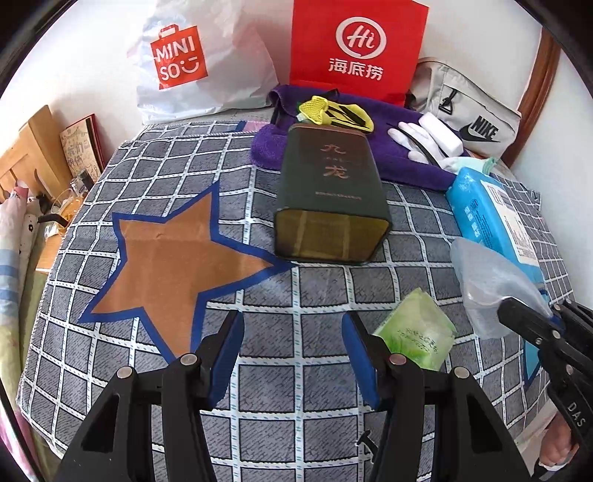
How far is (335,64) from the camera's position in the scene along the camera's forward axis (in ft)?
0.920

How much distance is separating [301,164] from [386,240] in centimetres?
10.9

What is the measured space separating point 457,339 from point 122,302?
0.974ft

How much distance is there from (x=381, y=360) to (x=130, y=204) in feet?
0.884

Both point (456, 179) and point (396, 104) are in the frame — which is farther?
point (396, 104)

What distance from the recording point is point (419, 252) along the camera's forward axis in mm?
201

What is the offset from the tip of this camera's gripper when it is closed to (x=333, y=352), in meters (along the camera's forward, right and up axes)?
(0.018, 0.028, -0.032)

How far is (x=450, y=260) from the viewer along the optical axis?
201 mm

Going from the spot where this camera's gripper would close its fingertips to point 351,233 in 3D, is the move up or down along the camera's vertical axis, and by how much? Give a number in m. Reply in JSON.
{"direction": "up", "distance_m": 0.051}

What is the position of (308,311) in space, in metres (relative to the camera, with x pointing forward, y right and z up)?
(0.166, 0.012, -0.040)

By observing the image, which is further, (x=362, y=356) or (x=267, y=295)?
(x=267, y=295)

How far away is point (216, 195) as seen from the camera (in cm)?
21.7

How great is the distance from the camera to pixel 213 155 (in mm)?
252

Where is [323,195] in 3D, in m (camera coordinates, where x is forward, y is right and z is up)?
(0.142, 0.020, 0.040)

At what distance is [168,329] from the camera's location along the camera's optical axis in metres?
0.147

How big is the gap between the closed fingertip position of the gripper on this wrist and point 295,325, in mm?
32

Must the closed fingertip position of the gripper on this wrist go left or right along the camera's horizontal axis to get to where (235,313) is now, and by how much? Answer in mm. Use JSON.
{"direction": "left", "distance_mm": 29}

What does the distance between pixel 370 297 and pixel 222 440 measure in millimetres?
155

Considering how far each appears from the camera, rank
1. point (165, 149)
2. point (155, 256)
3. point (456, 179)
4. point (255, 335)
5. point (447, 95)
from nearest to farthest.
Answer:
point (255, 335)
point (155, 256)
point (456, 179)
point (165, 149)
point (447, 95)

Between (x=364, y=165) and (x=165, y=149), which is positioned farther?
(x=165, y=149)

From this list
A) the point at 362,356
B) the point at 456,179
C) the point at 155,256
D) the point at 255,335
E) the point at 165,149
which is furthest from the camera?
the point at 165,149

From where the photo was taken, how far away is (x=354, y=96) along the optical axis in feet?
1.069

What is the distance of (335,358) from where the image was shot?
0.481 feet

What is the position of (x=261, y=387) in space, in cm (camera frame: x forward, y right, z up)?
(13.4, -2.1, -8.6)

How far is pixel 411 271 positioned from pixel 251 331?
0.485ft

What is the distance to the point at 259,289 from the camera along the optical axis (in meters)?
0.172

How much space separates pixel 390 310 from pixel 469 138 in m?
0.464
